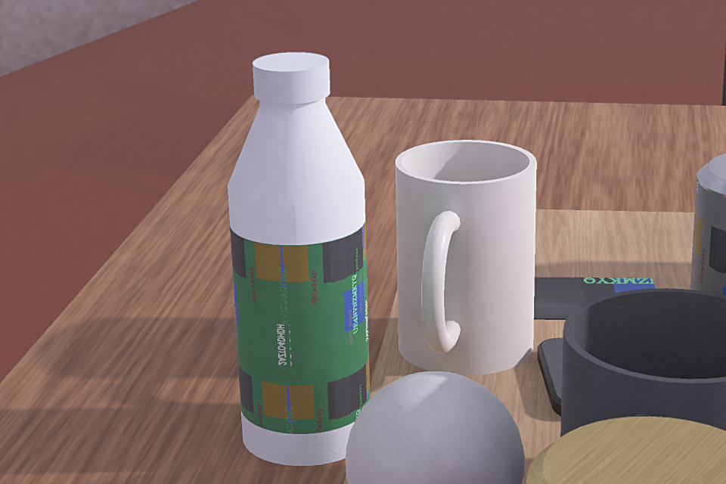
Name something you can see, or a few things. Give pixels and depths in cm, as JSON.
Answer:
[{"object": "bottle", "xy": [299, 270], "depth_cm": 59.8}]

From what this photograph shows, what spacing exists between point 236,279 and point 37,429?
12.4cm

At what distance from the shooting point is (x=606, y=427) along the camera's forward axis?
400mm

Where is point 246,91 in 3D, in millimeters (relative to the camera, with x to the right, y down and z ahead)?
(-282, -367, 3677)

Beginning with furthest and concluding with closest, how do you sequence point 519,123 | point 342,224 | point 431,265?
point 519,123, point 431,265, point 342,224

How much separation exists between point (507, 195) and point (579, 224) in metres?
0.219

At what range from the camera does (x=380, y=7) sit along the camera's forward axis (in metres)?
4.508

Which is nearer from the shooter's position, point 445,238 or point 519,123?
point 445,238

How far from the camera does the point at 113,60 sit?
13.110 feet

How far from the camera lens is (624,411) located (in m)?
0.501

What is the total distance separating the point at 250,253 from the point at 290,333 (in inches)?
1.42

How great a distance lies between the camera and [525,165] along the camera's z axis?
2.330ft

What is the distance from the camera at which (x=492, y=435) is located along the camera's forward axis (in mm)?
540

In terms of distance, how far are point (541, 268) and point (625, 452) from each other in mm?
440

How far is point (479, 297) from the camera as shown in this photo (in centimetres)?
69.2

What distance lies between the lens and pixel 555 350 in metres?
0.709

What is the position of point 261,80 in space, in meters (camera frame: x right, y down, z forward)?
(-0.040, -0.063, 0.589)

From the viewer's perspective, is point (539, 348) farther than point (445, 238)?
Yes
